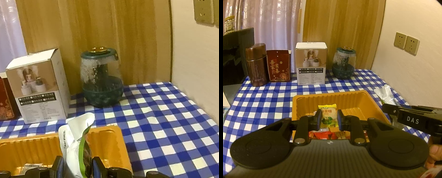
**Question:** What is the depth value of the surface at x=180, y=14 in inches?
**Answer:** About 21.1 inches

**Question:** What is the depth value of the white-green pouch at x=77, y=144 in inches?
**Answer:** About 5.1 inches

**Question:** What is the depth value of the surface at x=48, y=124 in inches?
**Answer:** About 18.8 inches

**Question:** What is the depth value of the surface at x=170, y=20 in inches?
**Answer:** About 23.6 inches

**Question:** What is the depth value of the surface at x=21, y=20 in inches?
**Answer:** About 19.5 inches

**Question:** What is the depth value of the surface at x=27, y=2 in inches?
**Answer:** About 18.9 inches

